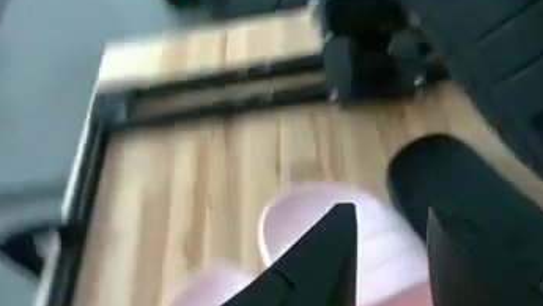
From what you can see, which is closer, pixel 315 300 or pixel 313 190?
pixel 315 300

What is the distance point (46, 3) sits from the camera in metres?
2.623

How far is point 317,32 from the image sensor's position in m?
0.727

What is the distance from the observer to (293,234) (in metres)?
0.360

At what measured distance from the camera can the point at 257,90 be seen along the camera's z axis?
68.8 centimetres

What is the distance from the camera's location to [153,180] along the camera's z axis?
0.661m

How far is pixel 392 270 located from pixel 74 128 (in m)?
1.936

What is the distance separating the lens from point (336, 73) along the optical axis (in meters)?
0.646

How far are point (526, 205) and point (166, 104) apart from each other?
1.686 ft

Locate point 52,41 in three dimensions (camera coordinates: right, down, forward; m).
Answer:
(-0.953, -0.495, 2.426)

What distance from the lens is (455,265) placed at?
0.259ft

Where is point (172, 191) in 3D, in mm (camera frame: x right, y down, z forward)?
(-116, 46, 643)

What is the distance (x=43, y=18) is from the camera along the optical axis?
255.5cm

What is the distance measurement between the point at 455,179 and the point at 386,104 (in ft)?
1.006

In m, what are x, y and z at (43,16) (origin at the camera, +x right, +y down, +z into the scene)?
(-1.051, -0.640, 2.565)

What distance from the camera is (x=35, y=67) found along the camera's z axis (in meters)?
2.341

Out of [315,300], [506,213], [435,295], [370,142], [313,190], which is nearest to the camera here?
[315,300]

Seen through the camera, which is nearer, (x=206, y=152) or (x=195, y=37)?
(x=206, y=152)

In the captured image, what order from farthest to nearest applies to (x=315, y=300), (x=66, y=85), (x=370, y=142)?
(x=66, y=85), (x=370, y=142), (x=315, y=300)

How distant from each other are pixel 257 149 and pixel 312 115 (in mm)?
82

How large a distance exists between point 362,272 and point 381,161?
305mm

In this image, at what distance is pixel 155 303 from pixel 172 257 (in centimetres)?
5.1

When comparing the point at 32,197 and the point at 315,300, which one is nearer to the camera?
the point at 315,300
